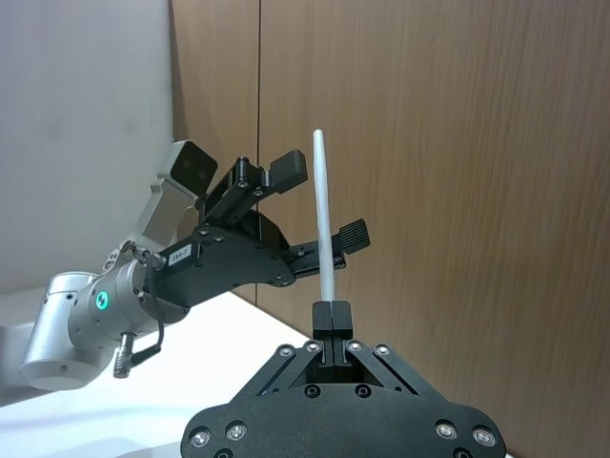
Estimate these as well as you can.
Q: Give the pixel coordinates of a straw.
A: x=323, y=191
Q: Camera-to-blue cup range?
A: I can't spot any blue cup.
